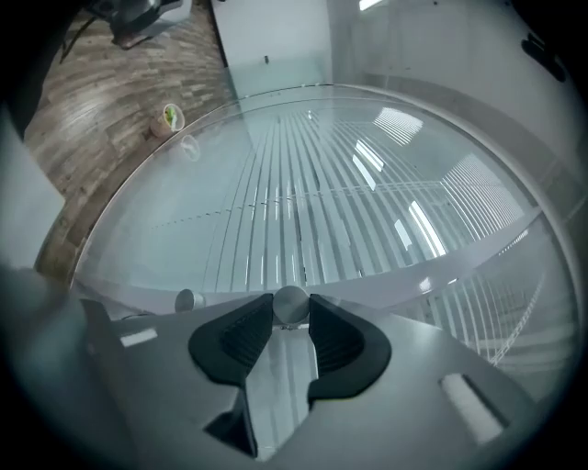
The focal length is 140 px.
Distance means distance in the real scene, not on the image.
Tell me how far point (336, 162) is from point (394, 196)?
13.8 centimetres

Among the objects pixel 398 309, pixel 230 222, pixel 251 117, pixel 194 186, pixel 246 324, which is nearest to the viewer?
pixel 246 324

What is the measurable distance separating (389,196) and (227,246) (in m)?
0.270

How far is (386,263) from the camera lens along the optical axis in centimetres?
14.6

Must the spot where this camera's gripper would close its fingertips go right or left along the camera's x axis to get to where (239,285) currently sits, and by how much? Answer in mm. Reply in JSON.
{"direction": "left", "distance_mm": 60}

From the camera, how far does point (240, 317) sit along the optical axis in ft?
0.220

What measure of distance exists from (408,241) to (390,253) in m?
0.037

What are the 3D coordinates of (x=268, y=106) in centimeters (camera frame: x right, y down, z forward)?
(-17.4, -86.0, 74.7)

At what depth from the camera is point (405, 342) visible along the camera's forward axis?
39mm

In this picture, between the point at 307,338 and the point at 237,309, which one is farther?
the point at 307,338

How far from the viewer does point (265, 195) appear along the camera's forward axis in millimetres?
244

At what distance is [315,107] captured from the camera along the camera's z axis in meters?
0.593

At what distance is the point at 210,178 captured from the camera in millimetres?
315

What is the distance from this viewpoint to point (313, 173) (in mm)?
262

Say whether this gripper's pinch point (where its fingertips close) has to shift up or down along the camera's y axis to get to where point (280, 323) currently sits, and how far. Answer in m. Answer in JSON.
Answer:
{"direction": "down", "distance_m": 0.022}

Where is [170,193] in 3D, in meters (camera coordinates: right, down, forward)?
(-0.362, -0.113, 0.319)

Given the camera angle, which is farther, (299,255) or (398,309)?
(299,255)

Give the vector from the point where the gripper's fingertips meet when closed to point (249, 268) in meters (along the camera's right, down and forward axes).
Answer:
(-0.050, -0.006, 0.063)

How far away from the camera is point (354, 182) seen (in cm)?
23.3

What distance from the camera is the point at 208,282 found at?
0.539 feet

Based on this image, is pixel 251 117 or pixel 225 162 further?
pixel 251 117

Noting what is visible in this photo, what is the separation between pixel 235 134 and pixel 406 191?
2.083 ft

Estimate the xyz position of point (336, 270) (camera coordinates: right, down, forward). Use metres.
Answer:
(0.049, 0.044, 0.153)

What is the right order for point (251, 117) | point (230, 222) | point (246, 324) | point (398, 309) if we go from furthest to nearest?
point (251, 117)
point (230, 222)
point (398, 309)
point (246, 324)

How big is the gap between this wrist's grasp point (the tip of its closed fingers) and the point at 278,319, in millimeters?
20

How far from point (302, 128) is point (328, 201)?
366 mm

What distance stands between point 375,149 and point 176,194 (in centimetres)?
53.9
